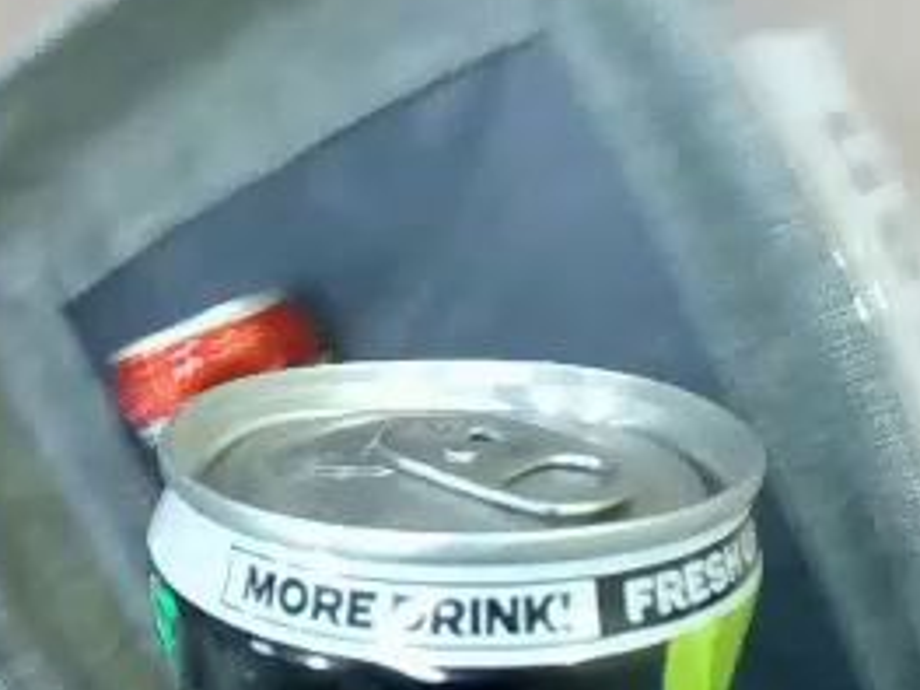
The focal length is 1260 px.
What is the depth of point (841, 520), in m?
0.314
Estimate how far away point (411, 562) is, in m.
0.105
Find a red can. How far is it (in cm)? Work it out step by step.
Pixel: (257, 330)
Edge pixels: (121, 401), (301, 315)
Span in the image = sqrt((301 - 121)**2 + (401 - 315)**2) = 199 px
True span ~ 5.0 cm
Depth = focal length * true span / span in the image = 1260 * 5.0 / 199 = 31.7 cm
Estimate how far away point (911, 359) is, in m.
0.253
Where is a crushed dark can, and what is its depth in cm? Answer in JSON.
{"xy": [460, 590], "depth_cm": 10.5}
